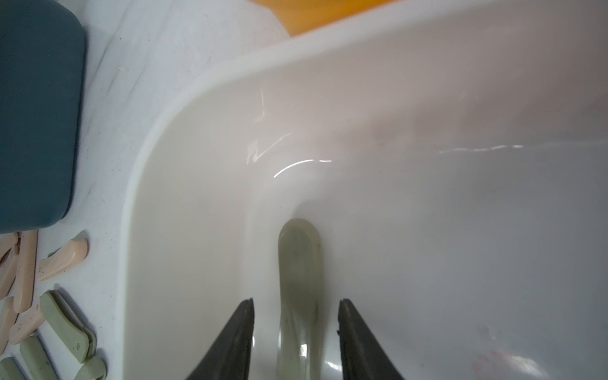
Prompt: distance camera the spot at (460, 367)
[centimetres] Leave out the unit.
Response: 8.2

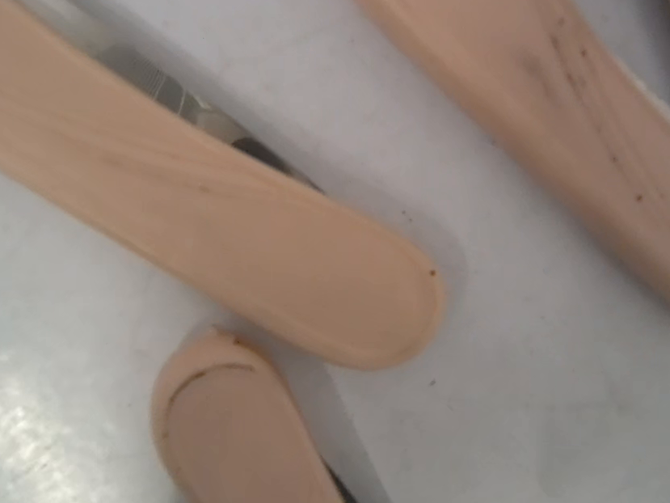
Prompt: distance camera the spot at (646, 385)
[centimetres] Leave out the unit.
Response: 10.2

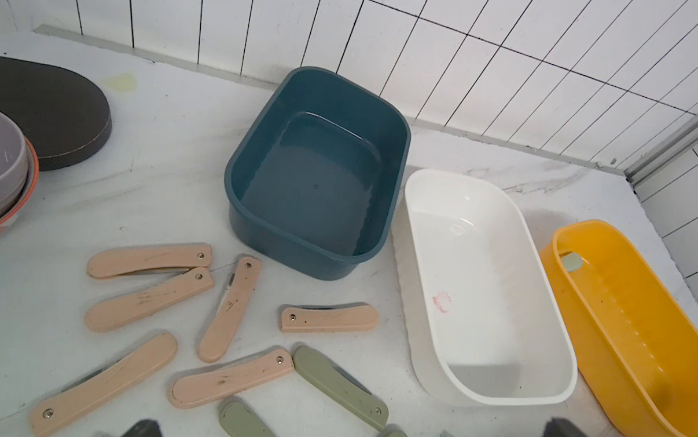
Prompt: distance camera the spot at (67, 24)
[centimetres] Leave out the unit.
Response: 46.6

